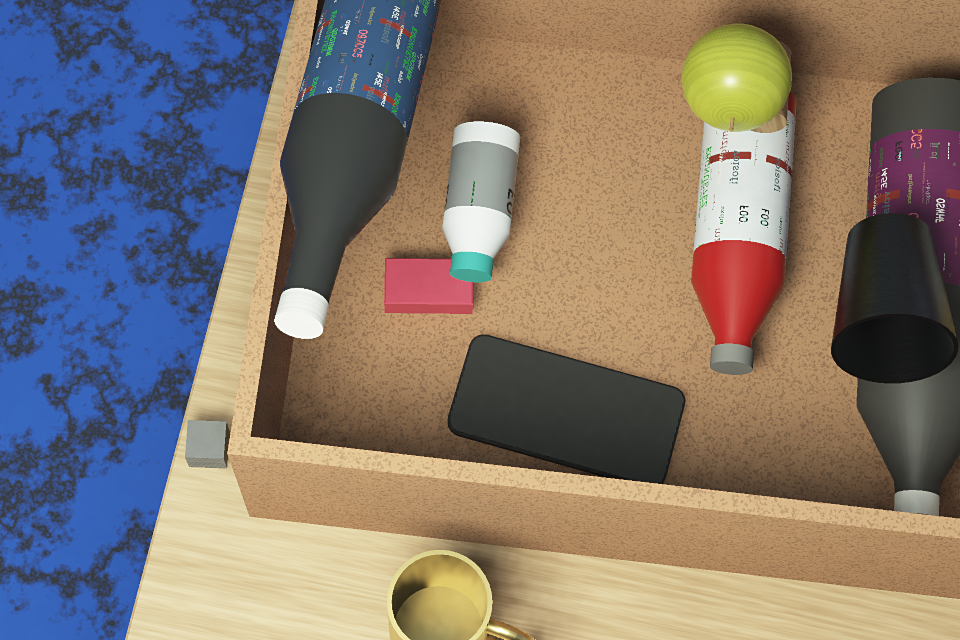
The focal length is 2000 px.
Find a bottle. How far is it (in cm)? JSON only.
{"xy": [741, 235], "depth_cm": 140.3}
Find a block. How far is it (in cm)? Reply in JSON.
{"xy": [425, 287], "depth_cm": 143.1}
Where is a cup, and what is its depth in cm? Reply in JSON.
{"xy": [892, 287], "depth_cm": 129.6}
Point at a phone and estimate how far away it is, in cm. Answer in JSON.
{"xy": [566, 411], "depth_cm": 141.9}
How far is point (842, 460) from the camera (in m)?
1.421
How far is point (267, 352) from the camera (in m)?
1.283
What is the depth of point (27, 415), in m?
2.386
